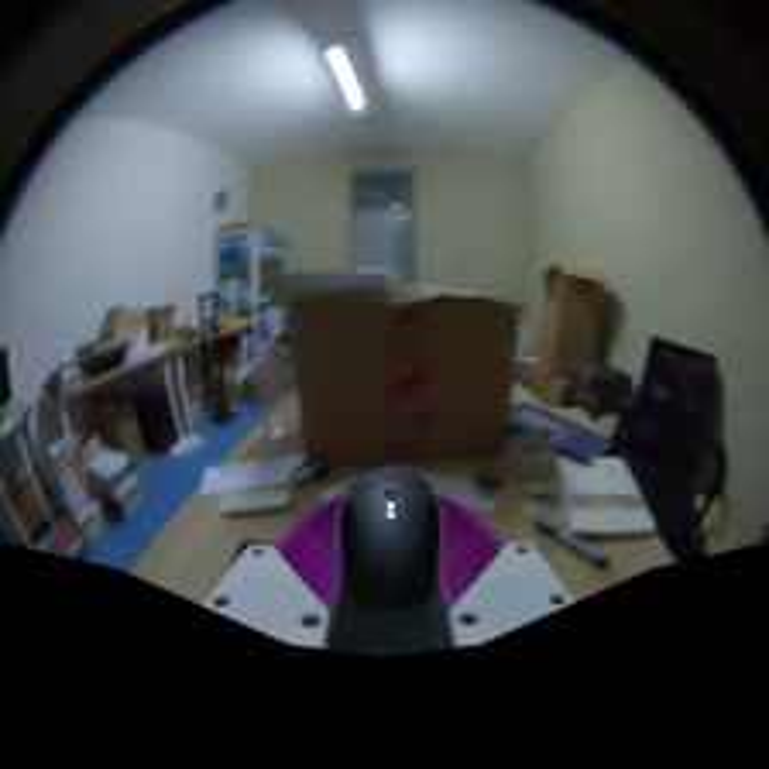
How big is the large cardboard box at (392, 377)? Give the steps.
Real size ≈ 38.5 cm
Edges: (300, 382), (512, 372)
Size in the image = √((512 − 300)² + (382 − 372)²) = 212 px
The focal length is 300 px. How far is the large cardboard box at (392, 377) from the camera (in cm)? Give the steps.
Distance = focal length × real size ÷ size in the image = 300 × 38.5 ÷ 212 = 54.5 cm
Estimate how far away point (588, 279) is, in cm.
162.7
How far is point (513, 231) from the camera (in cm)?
326.0
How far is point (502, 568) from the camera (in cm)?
8.2
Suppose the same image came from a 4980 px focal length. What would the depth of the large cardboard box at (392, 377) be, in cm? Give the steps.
Distance = focal length × real size ÷ size in the image = 4980 × 38.5 ÷ 212 = 904.4 cm
